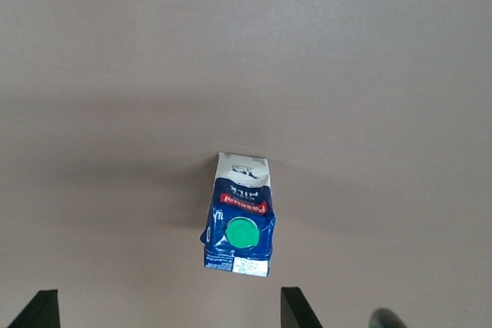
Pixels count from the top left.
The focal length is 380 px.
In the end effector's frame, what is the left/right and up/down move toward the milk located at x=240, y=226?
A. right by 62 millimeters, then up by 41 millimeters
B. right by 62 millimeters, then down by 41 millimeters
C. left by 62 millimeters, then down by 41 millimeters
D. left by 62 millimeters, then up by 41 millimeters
B
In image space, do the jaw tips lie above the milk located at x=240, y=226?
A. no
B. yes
A
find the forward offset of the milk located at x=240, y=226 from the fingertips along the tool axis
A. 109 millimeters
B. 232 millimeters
B
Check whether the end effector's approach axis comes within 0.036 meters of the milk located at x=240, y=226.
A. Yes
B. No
B
